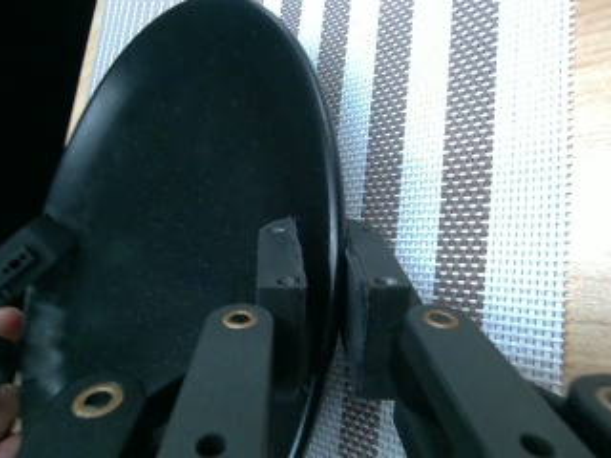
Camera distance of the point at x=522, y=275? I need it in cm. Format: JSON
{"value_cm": 8.9}
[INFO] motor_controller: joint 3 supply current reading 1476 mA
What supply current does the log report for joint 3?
1476 mA
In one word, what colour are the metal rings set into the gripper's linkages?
Gold
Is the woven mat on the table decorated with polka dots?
No, it has stripes.
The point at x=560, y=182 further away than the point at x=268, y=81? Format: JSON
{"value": false}
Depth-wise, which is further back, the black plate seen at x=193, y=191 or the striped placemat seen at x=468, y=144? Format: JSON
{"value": "black plate"}
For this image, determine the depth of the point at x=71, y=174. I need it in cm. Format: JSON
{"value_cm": 21.7}
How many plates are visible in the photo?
There is one plate visible.
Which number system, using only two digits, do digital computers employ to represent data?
The binary system.
